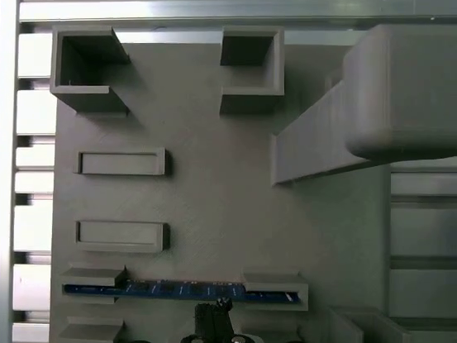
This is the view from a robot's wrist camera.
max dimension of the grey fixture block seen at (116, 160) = 2.2 in
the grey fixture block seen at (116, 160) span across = 0.6 in
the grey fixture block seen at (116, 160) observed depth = 8.0 in
